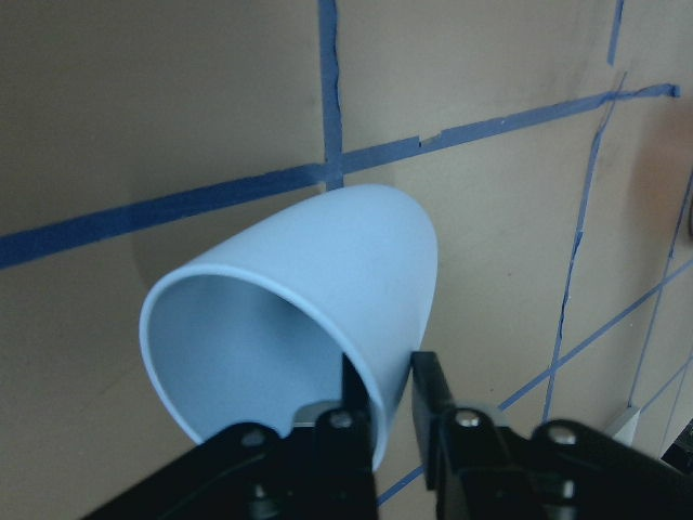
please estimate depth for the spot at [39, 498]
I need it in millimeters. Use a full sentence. Relative to the camera, the spot at [39, 498] sits at a depth of 189 mm.
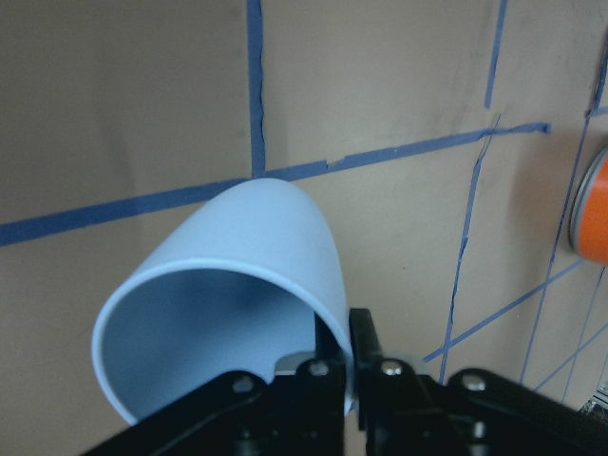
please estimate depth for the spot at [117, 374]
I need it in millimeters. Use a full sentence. Relative to the camera, the spot at [117, 374] sits at a depth of 137 mm.
